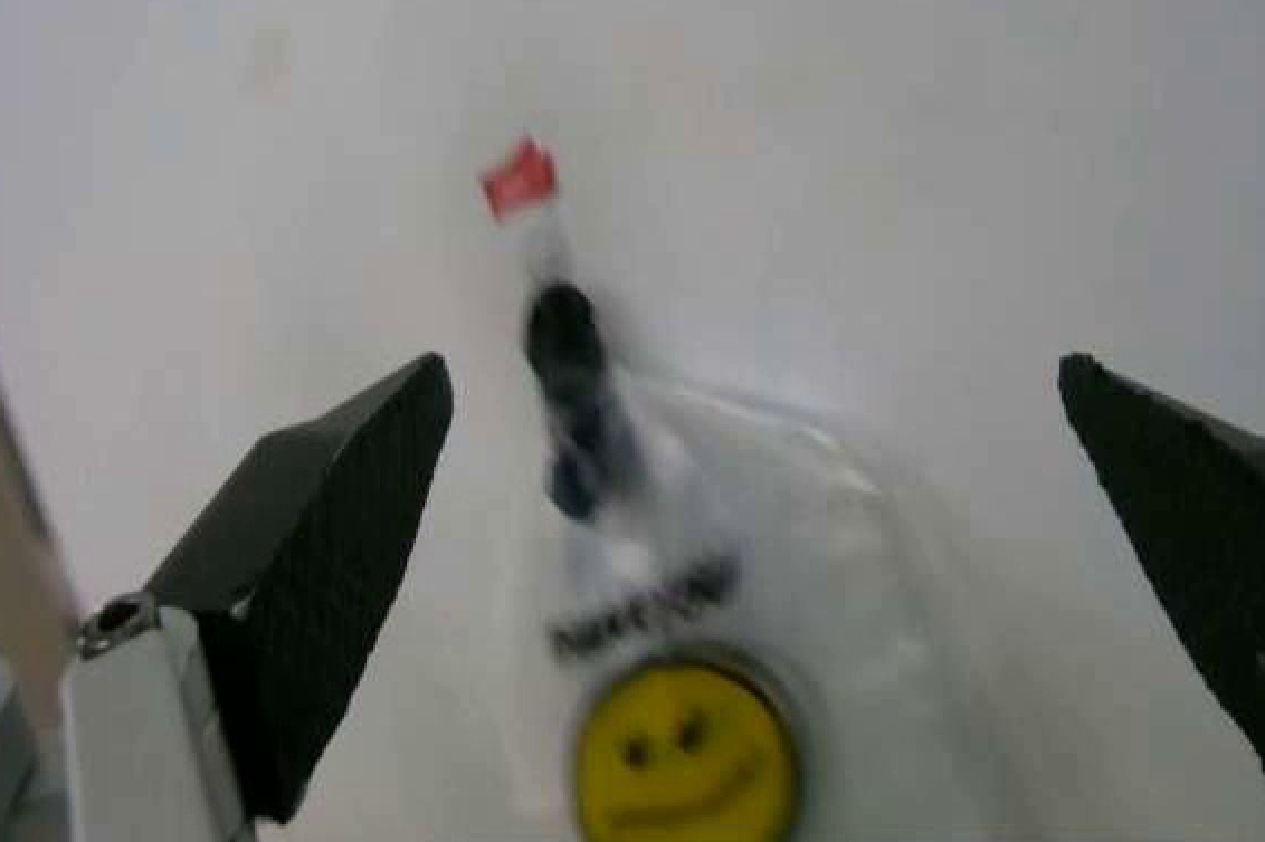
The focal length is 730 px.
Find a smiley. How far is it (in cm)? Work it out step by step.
Location: (687, 756)
Edge pixels: (575, 754), (796, 754)
Size in pixels = 796 − 575 = 221 px
Physical size ≈ 14.5 cm
Depth = focal length × physical size ÷ size in pixels = 730 × 14.5 ÷ 221 = 47.9 cm
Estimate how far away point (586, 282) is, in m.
0.489
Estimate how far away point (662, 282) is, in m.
0.469
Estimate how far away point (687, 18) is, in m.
0.441
